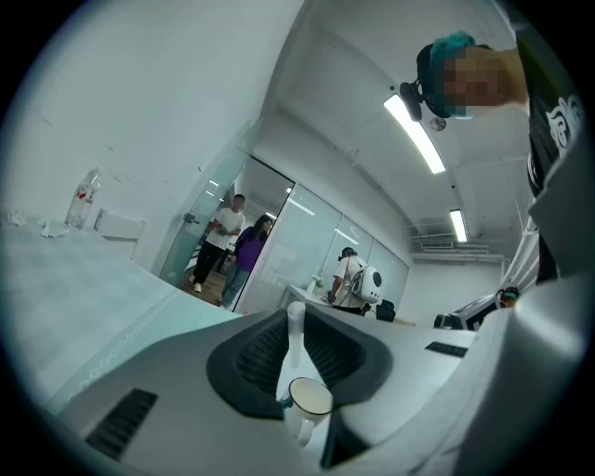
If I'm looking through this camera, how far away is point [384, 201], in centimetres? about 316.1 cm
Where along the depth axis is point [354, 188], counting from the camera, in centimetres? about 274.3 cm
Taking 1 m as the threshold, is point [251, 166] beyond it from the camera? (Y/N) Y
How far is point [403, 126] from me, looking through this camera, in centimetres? about 109.1 cm
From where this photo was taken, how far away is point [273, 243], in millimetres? about 2052 mm
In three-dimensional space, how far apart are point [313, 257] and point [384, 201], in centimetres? about 245.3 cm
